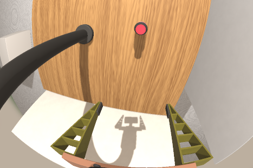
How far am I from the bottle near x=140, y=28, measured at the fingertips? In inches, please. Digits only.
9.8

